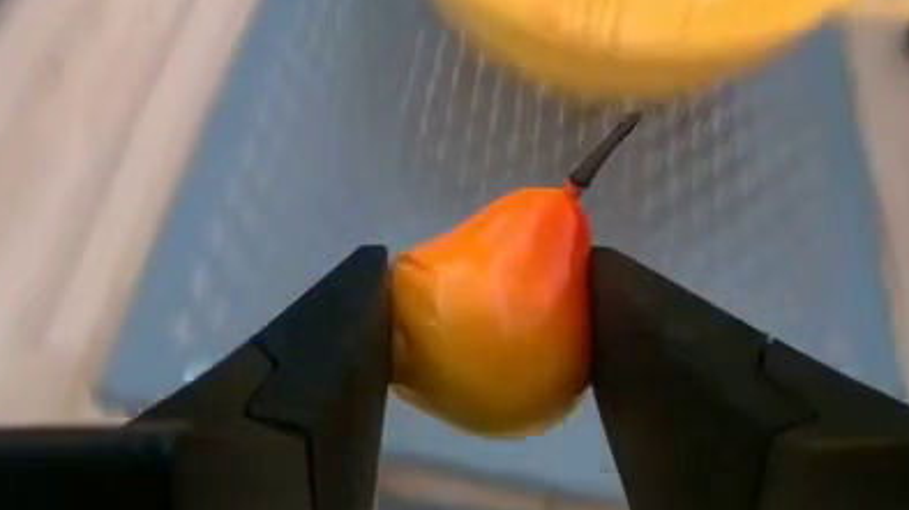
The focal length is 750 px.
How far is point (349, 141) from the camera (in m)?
0.256
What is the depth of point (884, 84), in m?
0.481
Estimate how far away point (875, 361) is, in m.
0.219
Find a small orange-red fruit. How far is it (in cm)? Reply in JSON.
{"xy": [490, 310], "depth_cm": 9.1}
